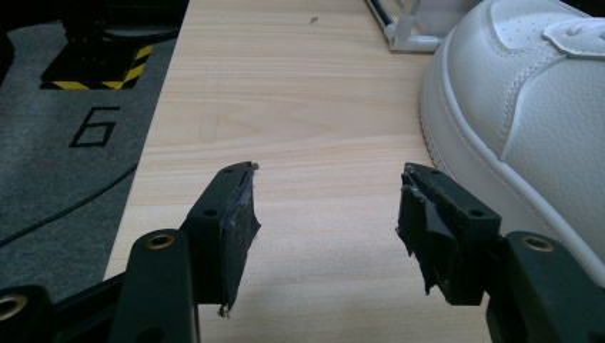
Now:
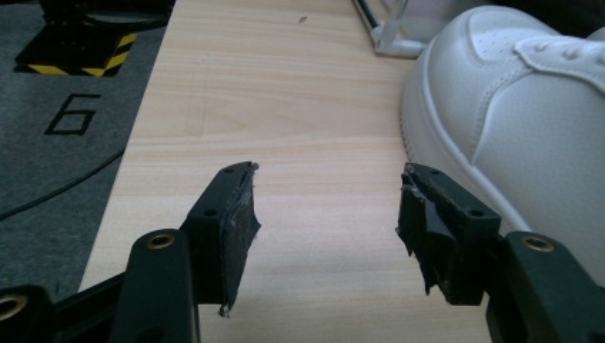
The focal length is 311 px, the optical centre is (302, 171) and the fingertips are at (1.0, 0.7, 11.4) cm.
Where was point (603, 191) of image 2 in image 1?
out of view
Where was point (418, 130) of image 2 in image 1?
[440, 127]
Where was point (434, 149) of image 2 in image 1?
[458, 146]
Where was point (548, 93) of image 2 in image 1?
[586, 80]
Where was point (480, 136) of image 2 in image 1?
[509, 130]
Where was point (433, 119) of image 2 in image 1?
[455, 114]
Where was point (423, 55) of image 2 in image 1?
[440, 48]
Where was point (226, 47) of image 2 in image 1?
[237, 52]
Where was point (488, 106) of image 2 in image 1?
[517, 97]
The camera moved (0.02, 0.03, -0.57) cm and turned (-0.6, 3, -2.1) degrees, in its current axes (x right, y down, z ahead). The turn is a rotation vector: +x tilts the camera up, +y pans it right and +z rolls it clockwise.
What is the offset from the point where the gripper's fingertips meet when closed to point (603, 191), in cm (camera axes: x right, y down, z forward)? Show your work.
Same point in image 1: out of view, so can't triangulate
Depth by eye ≈ 9.9 cm
Right of the camera ≈ 9.7 cm
Down from the camera ≈ 0.6 cm
From the fingertips = (right, down, depth) − fingertips = (9.7, 0.6, 9.9) − (1.0, 0.7, 11.4) = (8.7, -0.1, -1.5) cm
Between the fingers? no
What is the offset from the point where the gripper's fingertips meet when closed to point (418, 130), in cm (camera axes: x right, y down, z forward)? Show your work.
Same point in image 1: (440, 127)
Lens distortion: small
Without the rotation = (440, 127) rotated by (0.6, -3, 2.1) degrees = (423, 129)
Shift in x = 423 − 418 = 5 px, too small to triangulate
Depth by eye ≈ 17.3 cm
Right of the camera = (x − centre x) × depth ÷ focal length = (418 − 302) × 17.3 ÷ 311 = 6.5 cm
Down from the camera = (y − centre y) × depth ÷ focal length = (130 − 171) × 17.3 ÷ 311 = -2.3 cm
From the fingertips = (right, down, depth) − fingertips = (6.5, -2.3, 17.3) − (1.0, 0.7, 11.4) = (5.5, -3.0, 5.9) cm
Between the fingers? no
